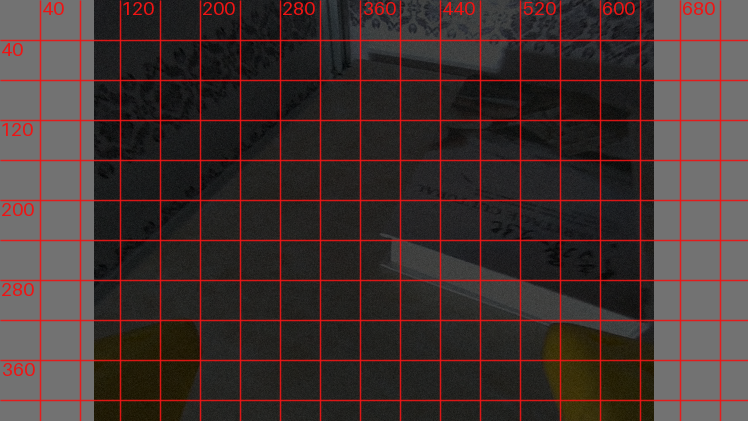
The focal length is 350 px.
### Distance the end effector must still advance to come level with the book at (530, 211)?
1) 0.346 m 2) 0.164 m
2)

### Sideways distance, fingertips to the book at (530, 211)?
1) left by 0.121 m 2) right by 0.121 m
2)

